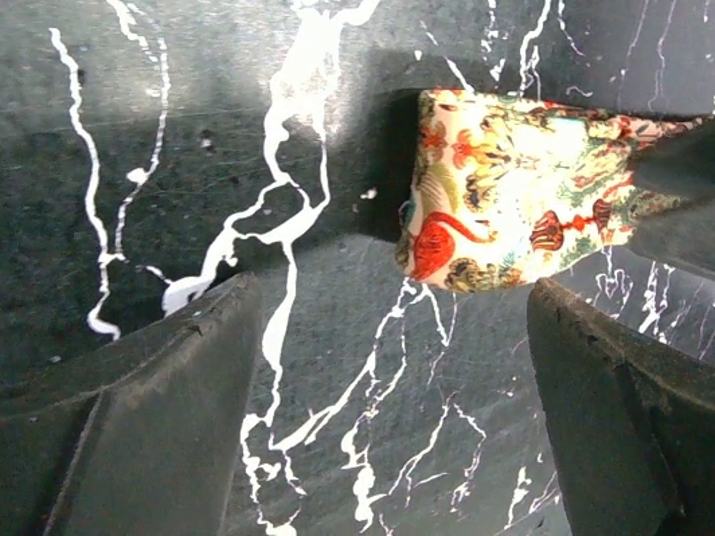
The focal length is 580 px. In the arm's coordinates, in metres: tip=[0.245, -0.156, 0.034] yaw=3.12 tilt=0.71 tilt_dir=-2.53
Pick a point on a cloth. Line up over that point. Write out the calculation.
Cloth: at (528, 199)
Where the gripper would land: (349, 251)
Gap right in the image ≈ 0.037 m
Gap up in the image ≈ 0.019 m
Image right, in the arm's axes = (cos(yaw), sin(yaw)) = (cos(3.12), sin(3.12)) = (-1.000, 0.022)
Image up, in the arm's axes = (-sin(yaw), cos(yaw)) = (-0.022, -1.000)
Move = gap right × image right + gap up × image up = 0.037 × (-1.000, 0.022) + 0.019 × (-0.022, -1.000) = (-0.037, -0.018) m
Target = tip + move = (0.245, -0.156) + (-0.037, -0.018) = (0.208, -0.174) m
Length of the move = √((-0.037)² + (-0.018)²) = 0.041 m
Already lined up (within 0.02 m)? 0.041 ≥ 0.02, so no
